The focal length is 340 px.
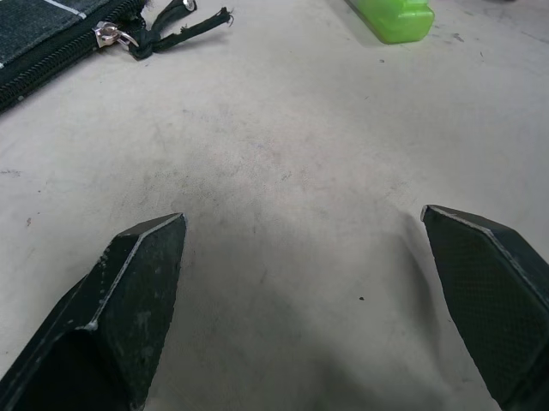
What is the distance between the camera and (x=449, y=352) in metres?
0.087

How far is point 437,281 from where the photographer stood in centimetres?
9.9

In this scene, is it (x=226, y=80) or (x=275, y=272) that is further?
(x=226, y=80)

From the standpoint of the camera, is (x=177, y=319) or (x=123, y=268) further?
(x=177, y=319)

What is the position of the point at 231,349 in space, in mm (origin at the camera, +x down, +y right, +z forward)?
(36, -11, 86)

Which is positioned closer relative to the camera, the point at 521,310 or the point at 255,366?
the point at 521,310

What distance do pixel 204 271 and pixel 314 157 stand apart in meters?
0.057

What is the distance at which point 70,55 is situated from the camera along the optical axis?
14.1cm

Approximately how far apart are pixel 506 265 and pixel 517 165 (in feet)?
0.265

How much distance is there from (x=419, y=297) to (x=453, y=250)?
0.067ft

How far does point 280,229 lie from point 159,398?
56 mm

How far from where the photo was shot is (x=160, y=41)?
0.154 m

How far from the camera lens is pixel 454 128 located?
0.136 metres

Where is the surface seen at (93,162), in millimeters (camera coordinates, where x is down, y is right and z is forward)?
(-16, -65, 119)

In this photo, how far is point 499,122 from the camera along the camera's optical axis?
139mm

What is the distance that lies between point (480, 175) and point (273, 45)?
0.110 meters

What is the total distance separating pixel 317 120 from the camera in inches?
5.35

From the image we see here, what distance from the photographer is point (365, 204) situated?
4.47 inches

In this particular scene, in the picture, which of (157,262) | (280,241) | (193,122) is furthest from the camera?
(193,122)

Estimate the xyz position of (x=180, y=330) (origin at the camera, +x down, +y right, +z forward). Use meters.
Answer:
(0.032, -0.025, 0.087)

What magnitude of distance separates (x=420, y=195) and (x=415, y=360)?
0.179ft

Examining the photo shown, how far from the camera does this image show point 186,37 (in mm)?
155

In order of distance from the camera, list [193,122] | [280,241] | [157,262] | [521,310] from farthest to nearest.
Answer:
[193,122], [280,241], [157,262], [521,310]
